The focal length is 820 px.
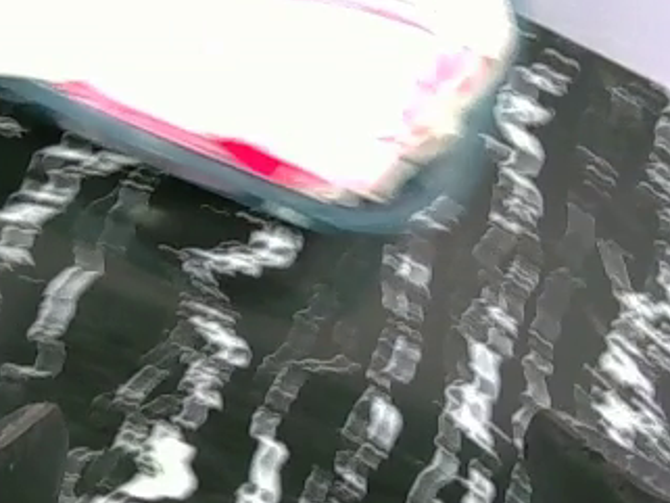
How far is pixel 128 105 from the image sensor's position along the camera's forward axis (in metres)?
0.43

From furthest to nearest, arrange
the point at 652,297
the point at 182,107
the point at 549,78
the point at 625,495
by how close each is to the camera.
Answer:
the point at 549,78
the point at 652,297
the point at 182,107
the point at 625,495

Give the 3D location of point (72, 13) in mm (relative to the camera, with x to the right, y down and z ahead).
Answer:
(-139, -124, 435)

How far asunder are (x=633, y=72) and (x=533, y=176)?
139 millimetres

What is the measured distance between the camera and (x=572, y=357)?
0.53m

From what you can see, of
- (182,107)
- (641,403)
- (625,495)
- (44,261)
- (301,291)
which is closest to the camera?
(625,495)

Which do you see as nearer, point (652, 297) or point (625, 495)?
point (625, 495)

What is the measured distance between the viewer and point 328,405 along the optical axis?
1.546ft

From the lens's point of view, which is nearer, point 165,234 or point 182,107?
point 182,107

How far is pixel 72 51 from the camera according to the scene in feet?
1.41

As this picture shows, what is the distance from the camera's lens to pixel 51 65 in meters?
0.42

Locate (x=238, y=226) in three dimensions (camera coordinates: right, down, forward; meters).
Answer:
(-0.059, -0.015, 0.500)

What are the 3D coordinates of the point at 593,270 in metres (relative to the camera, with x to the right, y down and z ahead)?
(0.177, 0.014, 0.564)

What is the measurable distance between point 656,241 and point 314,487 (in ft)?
1.02

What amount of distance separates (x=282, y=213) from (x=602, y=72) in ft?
0.98

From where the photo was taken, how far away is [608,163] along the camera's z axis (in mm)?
604

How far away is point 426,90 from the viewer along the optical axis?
1.516 feet

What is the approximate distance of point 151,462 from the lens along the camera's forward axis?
1.410ft

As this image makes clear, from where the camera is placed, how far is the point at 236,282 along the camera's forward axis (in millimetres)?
485

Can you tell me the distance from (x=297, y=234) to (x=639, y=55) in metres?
0.31

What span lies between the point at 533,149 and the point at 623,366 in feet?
0.54

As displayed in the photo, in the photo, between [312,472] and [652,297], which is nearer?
[312,472]

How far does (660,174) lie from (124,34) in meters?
0.40
